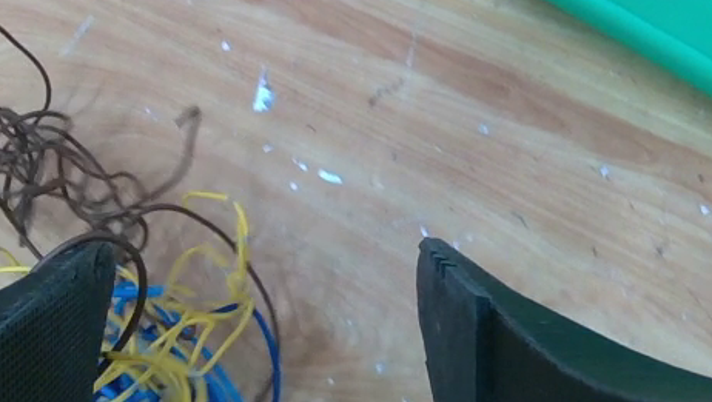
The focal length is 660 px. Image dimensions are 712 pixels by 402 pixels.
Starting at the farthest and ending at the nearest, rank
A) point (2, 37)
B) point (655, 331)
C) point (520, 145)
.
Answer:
1. point (2, 37)
2. point (520, 145)
3. point (655, 331)

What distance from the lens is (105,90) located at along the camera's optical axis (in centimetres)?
26.1

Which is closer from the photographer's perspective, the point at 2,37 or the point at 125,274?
the point at 125,274

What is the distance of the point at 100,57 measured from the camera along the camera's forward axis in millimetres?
266

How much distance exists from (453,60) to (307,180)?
0.218 feet

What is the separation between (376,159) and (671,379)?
159 mm

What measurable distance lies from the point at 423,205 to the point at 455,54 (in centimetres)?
5.5

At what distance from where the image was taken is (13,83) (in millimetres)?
273

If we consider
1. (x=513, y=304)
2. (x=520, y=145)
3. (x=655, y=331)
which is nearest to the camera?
(x=513, y=304)

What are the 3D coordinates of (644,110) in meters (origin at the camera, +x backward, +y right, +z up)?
(-0.217, 0.091, 0.029)

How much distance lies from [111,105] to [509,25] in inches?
6.13

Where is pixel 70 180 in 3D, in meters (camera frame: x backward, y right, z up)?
(-0.254, -0.114, 0.008)

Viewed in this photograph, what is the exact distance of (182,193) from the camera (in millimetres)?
243

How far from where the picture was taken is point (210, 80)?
0.828 ft

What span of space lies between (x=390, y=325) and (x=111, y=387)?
9.0cm

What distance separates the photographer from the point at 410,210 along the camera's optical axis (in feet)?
0.737

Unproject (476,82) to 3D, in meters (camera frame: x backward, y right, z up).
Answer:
(-0.231, 0.041, 0.041)

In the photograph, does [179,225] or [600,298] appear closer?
[600,298]

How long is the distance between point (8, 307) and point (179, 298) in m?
0.137

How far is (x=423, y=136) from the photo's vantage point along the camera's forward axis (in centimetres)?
23.0

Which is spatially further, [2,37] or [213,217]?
[2,37]

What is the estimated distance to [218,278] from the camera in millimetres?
232

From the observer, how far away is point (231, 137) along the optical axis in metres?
0.244
